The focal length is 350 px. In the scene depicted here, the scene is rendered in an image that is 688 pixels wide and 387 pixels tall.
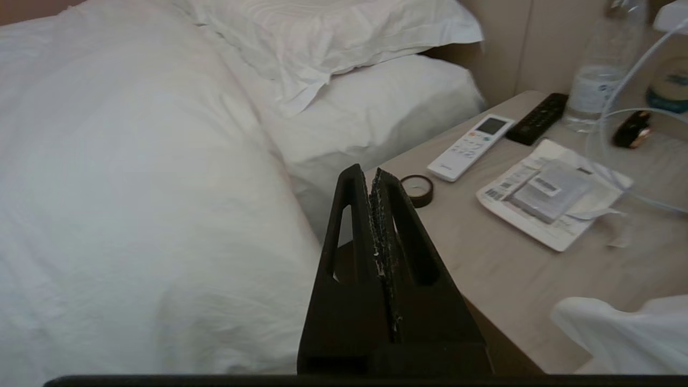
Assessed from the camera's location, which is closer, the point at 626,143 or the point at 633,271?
the point at 633,271

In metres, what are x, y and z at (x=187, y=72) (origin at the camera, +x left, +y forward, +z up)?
(0.264, 0.575, 0.202)

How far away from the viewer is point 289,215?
49.1 cm

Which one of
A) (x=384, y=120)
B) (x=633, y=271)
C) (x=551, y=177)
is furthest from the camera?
(x=384, y=120)

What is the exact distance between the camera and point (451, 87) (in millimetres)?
694

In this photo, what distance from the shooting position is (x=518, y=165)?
549mm

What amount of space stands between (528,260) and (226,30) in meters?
0.93

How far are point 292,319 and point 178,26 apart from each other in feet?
2.62

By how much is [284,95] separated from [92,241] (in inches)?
15.23

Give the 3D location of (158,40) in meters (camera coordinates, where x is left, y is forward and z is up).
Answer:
(0.418, 0.768, 0.341)

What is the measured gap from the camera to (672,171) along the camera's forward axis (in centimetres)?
52.5

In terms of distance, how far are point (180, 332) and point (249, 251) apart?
0.14 m

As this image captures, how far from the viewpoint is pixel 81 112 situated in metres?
0.54

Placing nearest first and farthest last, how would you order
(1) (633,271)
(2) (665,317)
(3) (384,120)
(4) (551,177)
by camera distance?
1. (2) (665,317)
2. (1) (633,271)
3. (4) (551,177)
4. (3) (384,120)

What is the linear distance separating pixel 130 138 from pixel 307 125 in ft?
0.89

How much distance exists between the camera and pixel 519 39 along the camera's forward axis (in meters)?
0.74

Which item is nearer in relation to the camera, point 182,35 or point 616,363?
point 616,363

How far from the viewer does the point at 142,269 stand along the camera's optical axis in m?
0.43

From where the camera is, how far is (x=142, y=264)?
0.43 m

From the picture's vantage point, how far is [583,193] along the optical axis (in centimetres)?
48.7

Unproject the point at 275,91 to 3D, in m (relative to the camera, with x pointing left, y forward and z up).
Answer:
(0.140, 0.686, 0.203)

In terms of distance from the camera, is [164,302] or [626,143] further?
[626,143]

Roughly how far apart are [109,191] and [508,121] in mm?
658
